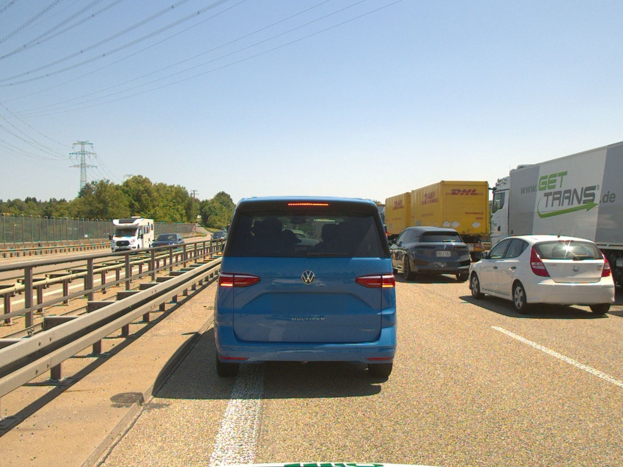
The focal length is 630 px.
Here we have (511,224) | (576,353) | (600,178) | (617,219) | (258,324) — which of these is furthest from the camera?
(511,224)

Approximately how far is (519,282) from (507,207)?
36.5 feet

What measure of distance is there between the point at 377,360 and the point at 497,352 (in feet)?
9.52

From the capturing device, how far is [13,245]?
54.7m

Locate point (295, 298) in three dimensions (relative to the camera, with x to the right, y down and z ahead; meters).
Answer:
(-0.15, 0.60, 6.07)

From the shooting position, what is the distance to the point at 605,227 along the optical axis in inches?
636

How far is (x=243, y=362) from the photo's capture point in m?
5.98

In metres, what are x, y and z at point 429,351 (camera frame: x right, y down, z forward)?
(1.54, 1.47, 8.28)

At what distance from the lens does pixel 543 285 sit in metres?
11.9

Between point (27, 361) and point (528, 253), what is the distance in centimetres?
1017

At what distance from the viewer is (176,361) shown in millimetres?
7153

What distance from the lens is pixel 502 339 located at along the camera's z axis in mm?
9336

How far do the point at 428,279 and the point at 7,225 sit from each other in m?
45.0

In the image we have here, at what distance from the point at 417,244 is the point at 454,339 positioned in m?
10.8

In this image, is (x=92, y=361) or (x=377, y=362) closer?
(x=377, y=362)

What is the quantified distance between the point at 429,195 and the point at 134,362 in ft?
98.0

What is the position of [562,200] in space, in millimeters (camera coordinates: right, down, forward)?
(7296, -907, 18390)

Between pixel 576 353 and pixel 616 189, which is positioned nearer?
pixel 576 353

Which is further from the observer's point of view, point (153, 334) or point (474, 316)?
point (474, 316)

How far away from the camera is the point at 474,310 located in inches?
494

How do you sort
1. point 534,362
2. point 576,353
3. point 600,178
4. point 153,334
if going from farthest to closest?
point 600,178
point 153,334
point 576,353
point 534,362

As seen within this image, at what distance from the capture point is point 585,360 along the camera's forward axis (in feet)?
25.7

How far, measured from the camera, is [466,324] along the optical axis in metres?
10.8
